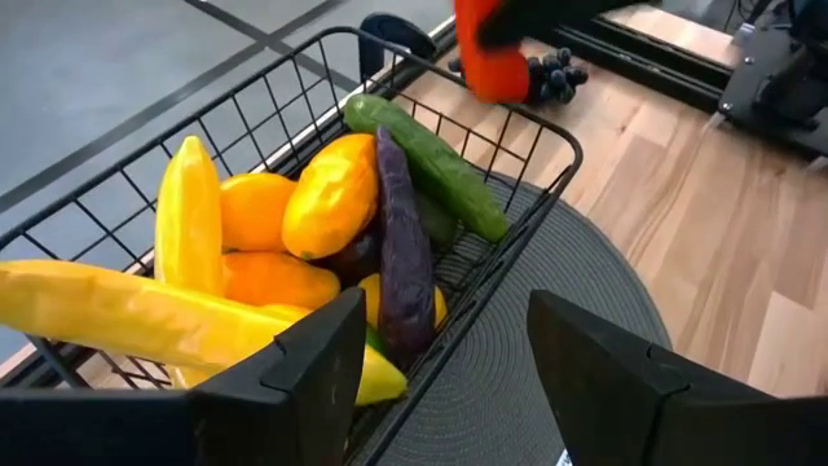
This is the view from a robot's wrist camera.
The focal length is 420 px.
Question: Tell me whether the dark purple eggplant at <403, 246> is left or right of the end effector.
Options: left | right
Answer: left

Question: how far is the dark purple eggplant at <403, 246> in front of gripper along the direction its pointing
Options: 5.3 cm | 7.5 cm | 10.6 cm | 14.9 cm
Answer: 14.9 cm

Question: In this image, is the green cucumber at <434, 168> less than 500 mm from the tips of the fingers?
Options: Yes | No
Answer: Yes

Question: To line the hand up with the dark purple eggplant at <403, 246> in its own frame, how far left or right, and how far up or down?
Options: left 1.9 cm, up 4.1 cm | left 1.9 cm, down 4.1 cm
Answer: left 1.9 cm, down 4.1 cm

